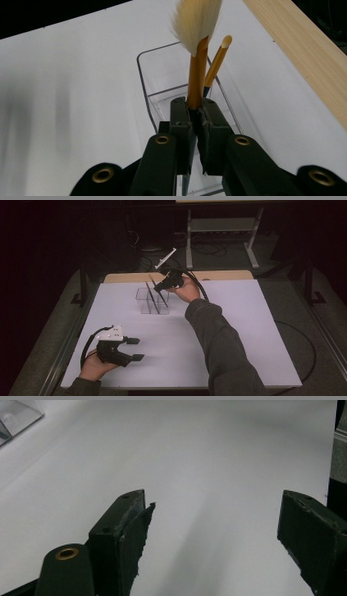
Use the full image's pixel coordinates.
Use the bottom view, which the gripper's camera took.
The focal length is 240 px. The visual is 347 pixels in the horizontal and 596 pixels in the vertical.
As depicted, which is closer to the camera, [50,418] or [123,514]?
[123,514]

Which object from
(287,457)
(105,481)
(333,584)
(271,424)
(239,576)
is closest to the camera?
(333,584)

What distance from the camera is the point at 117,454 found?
237mm

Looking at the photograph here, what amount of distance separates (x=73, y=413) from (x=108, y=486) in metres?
0.105

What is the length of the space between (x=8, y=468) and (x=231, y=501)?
203mm

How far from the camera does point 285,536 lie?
93mm

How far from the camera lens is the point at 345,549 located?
2.53 inches

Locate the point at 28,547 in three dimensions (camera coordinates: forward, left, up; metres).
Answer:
(0.186, 0.108, -0.037)

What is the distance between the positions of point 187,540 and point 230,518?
0.142 feet

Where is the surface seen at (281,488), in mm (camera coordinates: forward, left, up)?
(225, -107, 10)

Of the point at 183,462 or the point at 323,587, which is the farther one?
the point at 183,462

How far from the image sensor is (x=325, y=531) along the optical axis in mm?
69

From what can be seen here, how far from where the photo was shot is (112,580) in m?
0.073

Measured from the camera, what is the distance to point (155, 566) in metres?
0.182

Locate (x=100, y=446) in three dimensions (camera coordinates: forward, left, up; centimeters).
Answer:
(24.1, 7.2, 5.1)

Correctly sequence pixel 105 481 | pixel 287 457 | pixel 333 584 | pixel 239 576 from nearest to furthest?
pixel 333 584, pixel 239 576, pixel 105 481, pixel 287 457

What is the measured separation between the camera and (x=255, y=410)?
285 millimetres

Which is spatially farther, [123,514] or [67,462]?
[67,462]

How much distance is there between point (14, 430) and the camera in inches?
9.41

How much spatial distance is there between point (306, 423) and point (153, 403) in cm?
18.8

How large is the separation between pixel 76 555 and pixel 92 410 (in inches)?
9.31

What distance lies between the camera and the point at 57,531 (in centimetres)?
19.3

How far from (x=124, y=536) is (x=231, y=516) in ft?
0.488
